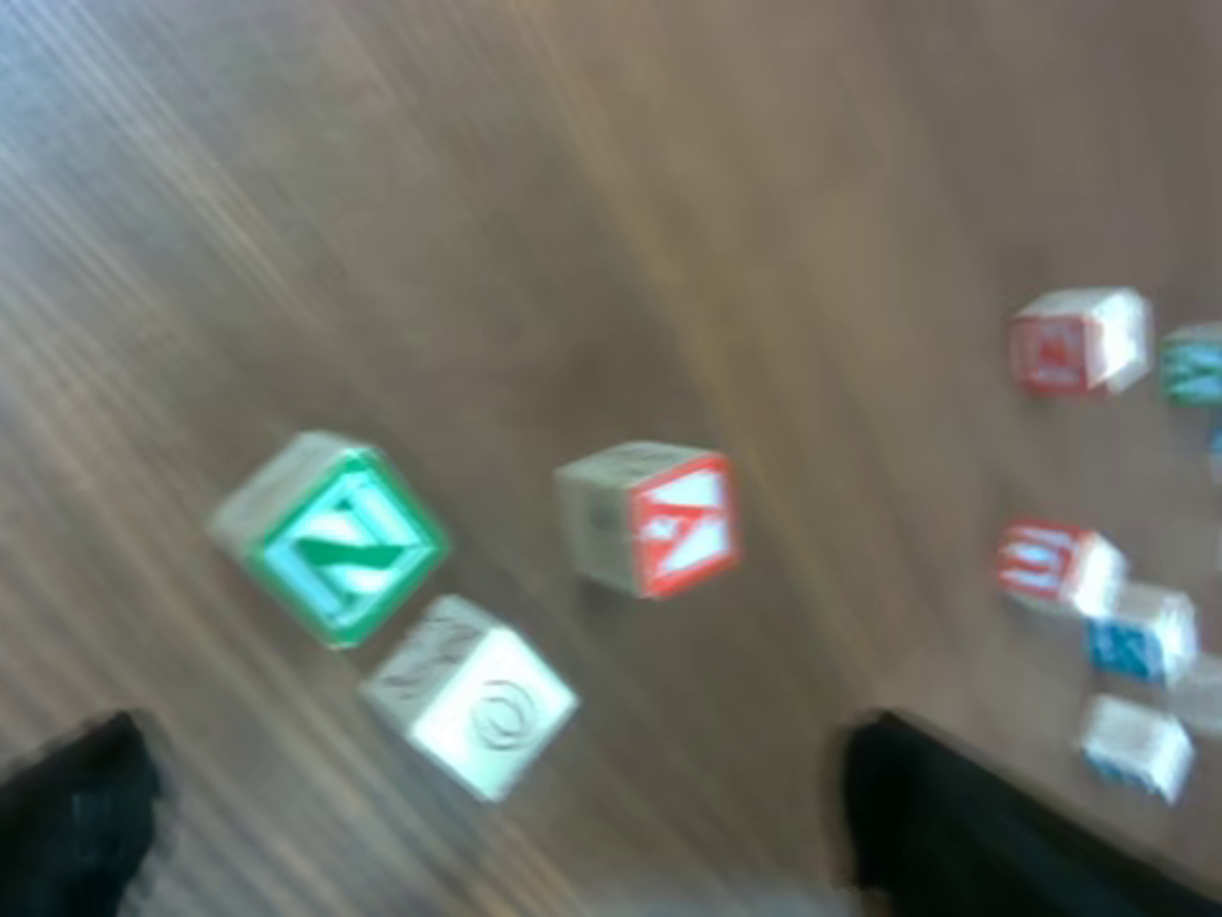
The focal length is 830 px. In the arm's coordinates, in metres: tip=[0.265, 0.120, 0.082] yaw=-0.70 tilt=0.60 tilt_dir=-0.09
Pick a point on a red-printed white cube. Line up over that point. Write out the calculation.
Red-printed white cube: at (1060, 569)
Going straight down, the gripper lands at: (319, 594)
Error right in the picture: about 0.298 m
Error up in the picture: about -0.034 m, after correcting for the viewing angle (in raw pixels, the point is above the landing spot)
Picture right, in the arm's axes = (cos(yaw), sin(yaw)) = (cos(-0.70), sin(-0.70)) = (0.765, -0.644)
Picture up, in the arm's axes = (-sin(yaw), cos(yaw)) = (0.644, 0.765)
Move = error right * picture right + error up * picture up = 0.298 * (0.765, -0.644) + (-0.034) * (0.644, 0.765) = (0.206, -0.218) m
New position = tip + move = (0.265, 0.120) + (0.206, -0.218) = (0.471, -0.098) m
Distance to move = sqrt(0.206^2 + (-0.218)^2) = 0.300 m
Lined up before moving (within 0.02 m)? 0.300 >= 0.02, so no
